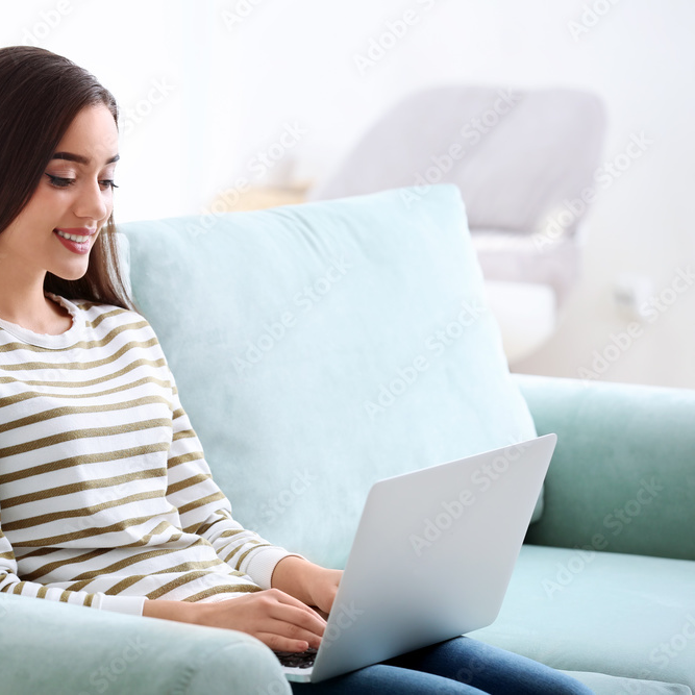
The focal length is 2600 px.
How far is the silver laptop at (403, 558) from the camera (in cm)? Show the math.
Endpoints: (287, 677), (556, 436)
Real span ≈ 36.3 cm
Apparent span = √((556 − 287)² + (677 − 436)²) = 361 px
Distance from the camera = focal length × real span ÷ apparent span = 2600 × 36.3 ÷ 361 = 261.4 cm
